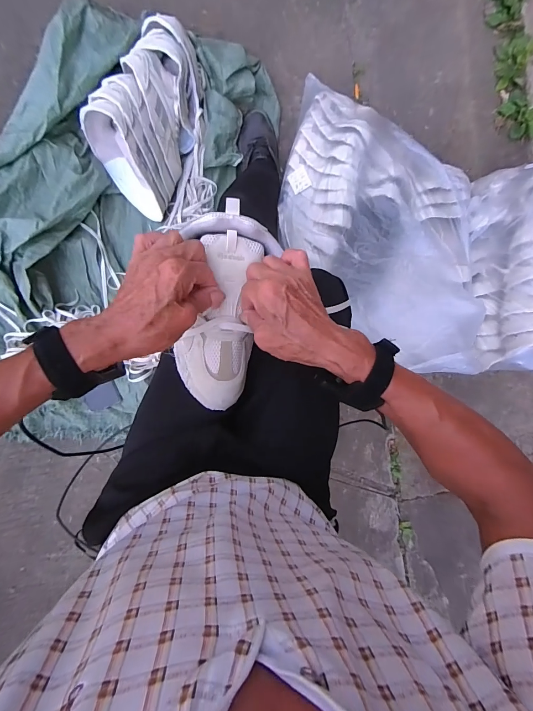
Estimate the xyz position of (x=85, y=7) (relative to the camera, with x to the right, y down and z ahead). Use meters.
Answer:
(-0.363, -0.698, 0.632)

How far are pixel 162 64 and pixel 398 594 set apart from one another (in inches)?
36.97

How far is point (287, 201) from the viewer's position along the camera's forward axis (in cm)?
69.8

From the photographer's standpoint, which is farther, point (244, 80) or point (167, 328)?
point (244, 80)

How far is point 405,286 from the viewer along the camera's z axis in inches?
24.55

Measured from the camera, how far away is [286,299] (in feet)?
0.98

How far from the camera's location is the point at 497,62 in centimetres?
86.6

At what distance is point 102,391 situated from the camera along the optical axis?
2.407ft

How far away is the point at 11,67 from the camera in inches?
27.60

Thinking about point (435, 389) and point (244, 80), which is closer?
point (435, 389)

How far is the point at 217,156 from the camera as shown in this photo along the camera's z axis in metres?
0.72

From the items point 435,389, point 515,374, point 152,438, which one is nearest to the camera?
point 435,389

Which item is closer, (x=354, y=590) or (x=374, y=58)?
(x=354, y=590)

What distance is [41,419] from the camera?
716mm

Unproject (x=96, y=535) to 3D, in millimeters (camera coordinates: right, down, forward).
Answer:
(-212, 224, 393)

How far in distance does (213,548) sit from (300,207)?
658mm

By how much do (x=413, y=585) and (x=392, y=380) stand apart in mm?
933

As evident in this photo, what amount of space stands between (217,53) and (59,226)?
511mm

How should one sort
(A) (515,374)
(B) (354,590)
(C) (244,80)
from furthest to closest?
(A) (515,374)
(C) (244,80)
(B) (354,590)

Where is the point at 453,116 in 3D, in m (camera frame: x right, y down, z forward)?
(0.517, -0.663, 0.874)

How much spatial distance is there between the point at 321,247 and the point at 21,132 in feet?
2.18

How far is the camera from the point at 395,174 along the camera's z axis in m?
0.61

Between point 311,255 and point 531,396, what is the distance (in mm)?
819
